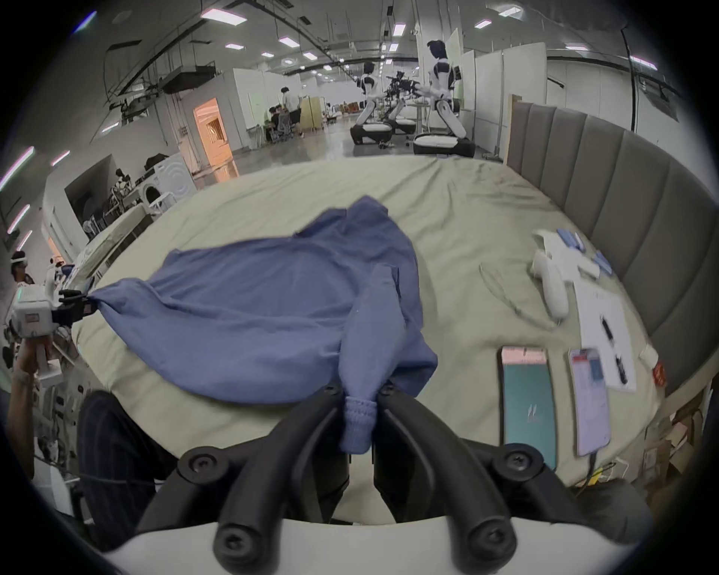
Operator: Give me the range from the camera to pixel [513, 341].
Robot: ~22.8 centimeters
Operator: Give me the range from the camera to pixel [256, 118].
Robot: ~511.9 centimeters
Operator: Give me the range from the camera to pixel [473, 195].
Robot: ~51.2 centimeters
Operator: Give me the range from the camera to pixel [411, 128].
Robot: ~372.3 centimeters
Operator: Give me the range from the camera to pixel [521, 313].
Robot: ~25.3 centimeters
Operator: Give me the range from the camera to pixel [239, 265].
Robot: ~36.4 centimeters
